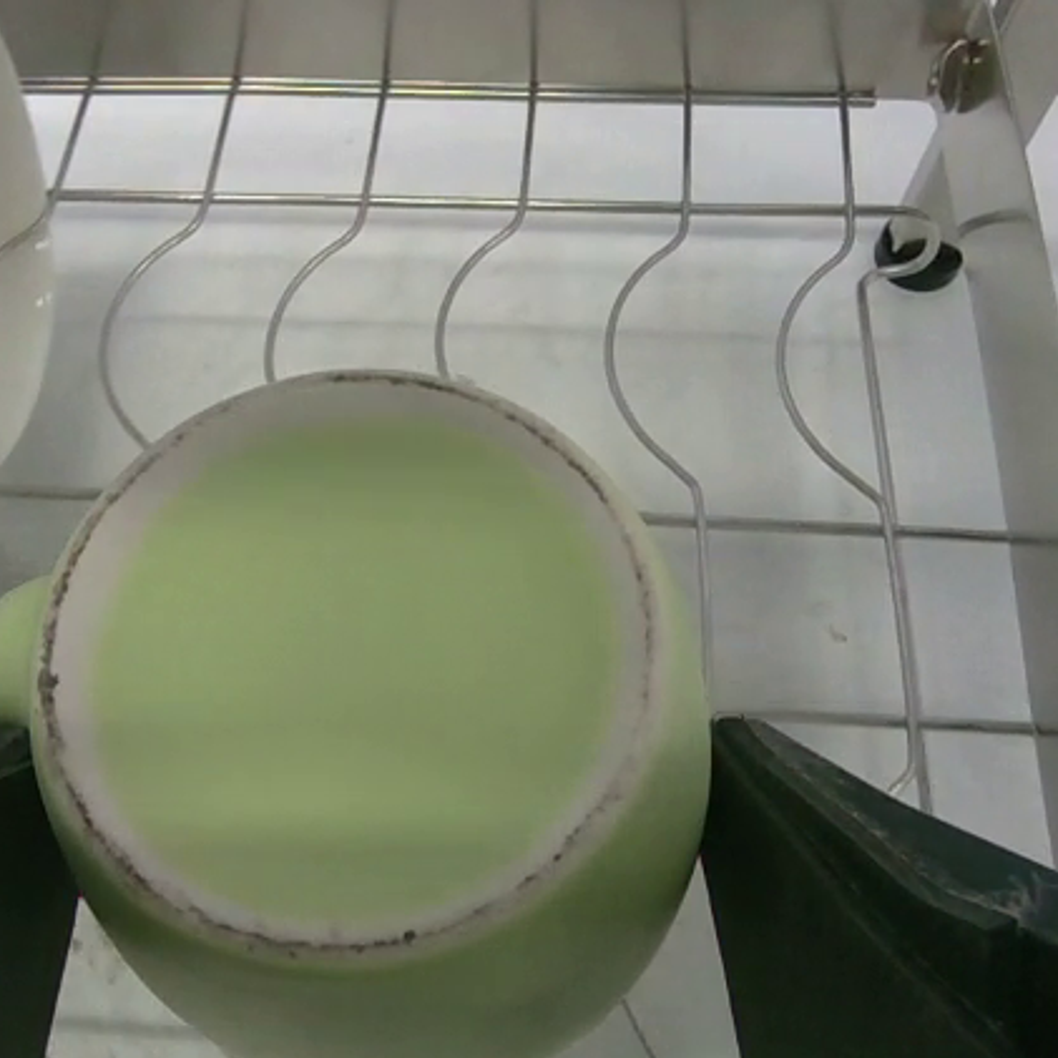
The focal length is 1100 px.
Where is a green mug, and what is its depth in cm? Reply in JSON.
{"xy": [340, 664], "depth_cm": 9.5}
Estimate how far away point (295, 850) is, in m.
0.09
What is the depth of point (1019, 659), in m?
0.26
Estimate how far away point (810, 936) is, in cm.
10.8
